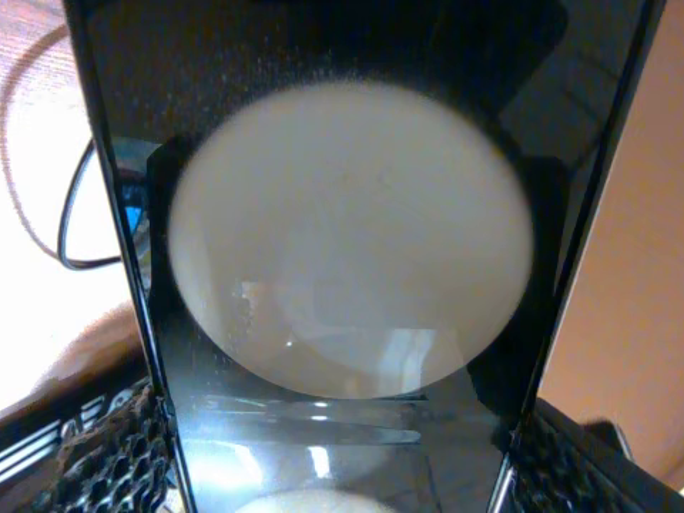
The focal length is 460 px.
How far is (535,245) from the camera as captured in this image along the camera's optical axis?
79mm

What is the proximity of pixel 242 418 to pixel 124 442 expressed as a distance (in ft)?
0.09

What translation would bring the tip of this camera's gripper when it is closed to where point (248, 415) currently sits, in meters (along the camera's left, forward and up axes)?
(0.020, 0.002, 0.001)

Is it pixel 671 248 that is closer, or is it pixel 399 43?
pixel 399 43

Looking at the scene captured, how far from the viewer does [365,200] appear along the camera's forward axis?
0.08m

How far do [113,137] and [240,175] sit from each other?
0.02m

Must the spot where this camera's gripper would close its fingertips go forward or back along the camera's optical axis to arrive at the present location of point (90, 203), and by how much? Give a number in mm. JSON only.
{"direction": "forward", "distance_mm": 223}

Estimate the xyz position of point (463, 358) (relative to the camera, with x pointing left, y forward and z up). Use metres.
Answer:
(-0.023, 0.089, -0.020)

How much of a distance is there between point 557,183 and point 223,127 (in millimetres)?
54

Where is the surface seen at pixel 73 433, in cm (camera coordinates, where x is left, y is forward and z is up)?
(24.4, 42.1, -16.1)

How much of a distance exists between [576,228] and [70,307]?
38.2cm

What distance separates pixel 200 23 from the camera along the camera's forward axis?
6.6 cm

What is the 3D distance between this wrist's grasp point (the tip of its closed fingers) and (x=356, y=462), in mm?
15

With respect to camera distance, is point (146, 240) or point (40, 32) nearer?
point (146, 240)

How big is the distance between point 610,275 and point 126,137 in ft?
2.89

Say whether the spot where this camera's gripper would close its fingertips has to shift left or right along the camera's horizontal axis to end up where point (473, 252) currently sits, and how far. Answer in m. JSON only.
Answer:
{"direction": "right", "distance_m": 0.022}

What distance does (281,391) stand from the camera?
9.4 centimetres

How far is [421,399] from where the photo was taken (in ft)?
0.31

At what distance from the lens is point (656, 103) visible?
0.73 m

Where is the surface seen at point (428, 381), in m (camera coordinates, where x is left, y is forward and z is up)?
(-0.017, 0.091, -0.025)

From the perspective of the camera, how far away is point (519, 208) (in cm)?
7.7

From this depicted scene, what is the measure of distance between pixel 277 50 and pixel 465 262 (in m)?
0.05

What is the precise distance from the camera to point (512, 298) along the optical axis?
0.273 feet

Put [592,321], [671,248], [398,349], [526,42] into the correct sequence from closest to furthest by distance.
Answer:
[526,42], [398,349], [671,248], [592,321]

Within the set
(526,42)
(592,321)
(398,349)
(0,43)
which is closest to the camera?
(526,42)

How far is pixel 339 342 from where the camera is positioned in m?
0.09

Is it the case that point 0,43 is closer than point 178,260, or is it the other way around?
point 178,260
